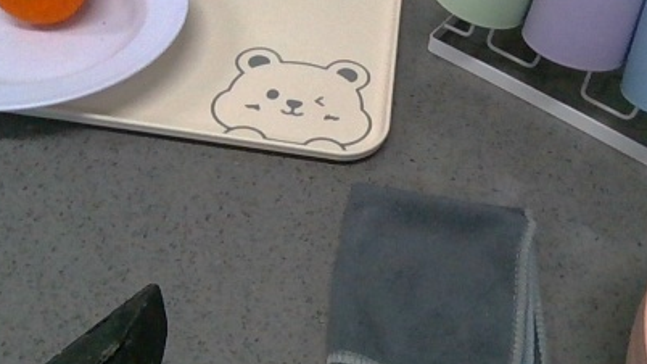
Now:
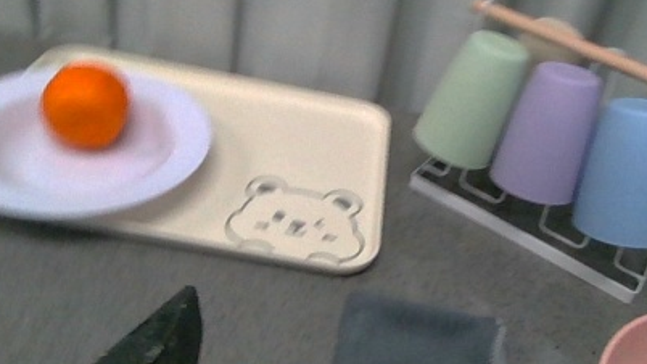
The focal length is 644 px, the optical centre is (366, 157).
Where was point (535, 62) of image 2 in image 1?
out of view
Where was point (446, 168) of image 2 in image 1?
[470, 27]
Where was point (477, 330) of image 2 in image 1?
[502, 226]
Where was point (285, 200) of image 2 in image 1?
[280, 75]
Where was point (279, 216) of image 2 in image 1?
[272, 95]
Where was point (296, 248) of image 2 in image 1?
[293, 133]
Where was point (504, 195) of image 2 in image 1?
[538, 59]
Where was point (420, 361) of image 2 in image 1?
[435, 263]
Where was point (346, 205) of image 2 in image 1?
[352, 78]
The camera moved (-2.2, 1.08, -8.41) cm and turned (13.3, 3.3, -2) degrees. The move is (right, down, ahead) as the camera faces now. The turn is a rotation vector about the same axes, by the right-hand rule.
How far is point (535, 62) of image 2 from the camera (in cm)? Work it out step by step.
Same point in image 1: out of view, so can't triangulate
Depth ≈ 58.4 cm
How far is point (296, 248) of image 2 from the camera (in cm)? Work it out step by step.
Same point in image 1: (293, 133)
Lens distortion: small
With the camera's turn undone = (293, 133) rotated by (-13.3, -3.3, 2) degrees = (252, 281)
Disparity in x = 252 − 296 = -44 px
Pixels from centre = 252 − 366 = -114 px
Depth = (focal length × move right − pixels from centre × move ahead) ÷ disparity = (644 × (-2.2) − (-114) × (-8.41)) ÷ (-44) = (-1416.8 − 958.74) ÷ (-44) = -2375.54 ÷ (-44) = 54.0 cm
